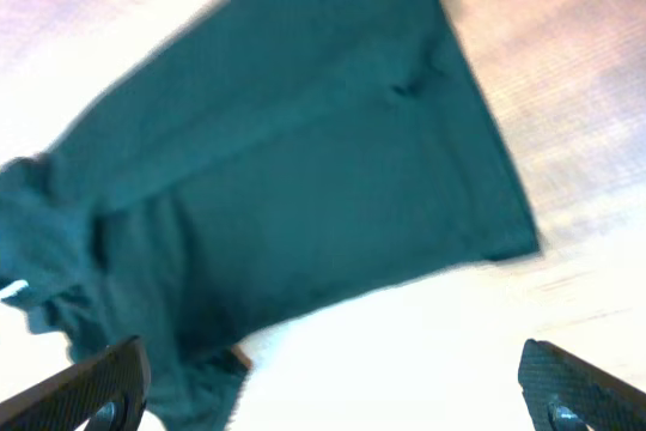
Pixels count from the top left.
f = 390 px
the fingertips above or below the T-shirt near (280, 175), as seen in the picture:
Below
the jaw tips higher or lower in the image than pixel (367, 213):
Lower
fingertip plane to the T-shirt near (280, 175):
26.2 cm
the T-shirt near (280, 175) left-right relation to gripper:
Left
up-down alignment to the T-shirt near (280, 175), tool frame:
4.3 cm down
